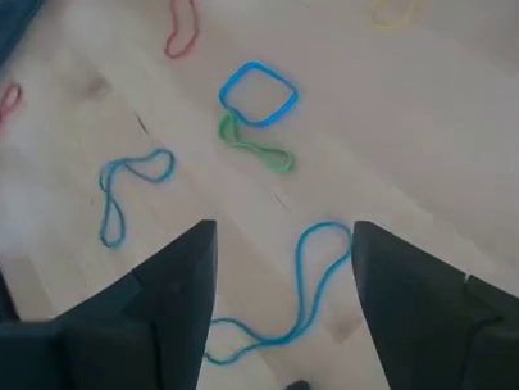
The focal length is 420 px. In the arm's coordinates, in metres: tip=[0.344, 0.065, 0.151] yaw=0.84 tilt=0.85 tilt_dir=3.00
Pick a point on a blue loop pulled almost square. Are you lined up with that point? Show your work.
Blue loop pulled almost square: pixel (258, 94)
Spot straight below the gripper: (415, 280)
Offset right in the picture ≈ -0.099 m
Offset up in the picture ≈ 0.146 m
Picture right, in the arm's axes = (cos(yaw), sin(yaw)) = (cos(0.84), sin(0.84)) = (0.667, 0.745)
Picture up, in the arm's axes = (-sin(yaw), cos(yaw)) = (-0.745, 0.667)
Move = offset right × picture right + offset up × picture up = -0.099 × (0.667, 0.745) + 0.146 × (-0.745, 0.667) = (-0.175, 0.024) m
Goal = tip + move = (0.344, 0.065) + (-0.175, 0.024) = (0.169, 0.089) m
Length of the move = √((-0.175)² + 0.024²) = 0.177 m
Lined up (within 0.02 m)? 0.177 ≥ 0.02, so no
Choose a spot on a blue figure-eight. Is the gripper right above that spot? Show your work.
Blue figure-eight: pixel (107, 180)
Spot straight below the gripper: (415, 280)
Offset right in the picture ≈ -0.262 m
Offset up in the picture ≈ 0.101 m
Picture right, in the arm's axes = (cos(yaw), sin(yaw)) = (cos(0.84), sin(0.84)) = (0.667, 0.745)
Picture up, in the arm's axes = (-sin(yaw), cos(yaw)) = (-0.745, 0.667)
Move = offset right × picture right + offset up × picture up = -0.262 × (0.667, 0.745) + 0.101 × (-0.745, 0.667) = (-0.250, -0.128) m
Goal = tip + move = (0.344, 0.065) + (-0.250, -0.128) = (0.094, -0.063) m
Length of the move = √((-0.250)² + (-0.128)²) = 0.281 m
Lined up (within 0.02 m)? 0.281 ≥ 0.02, so no
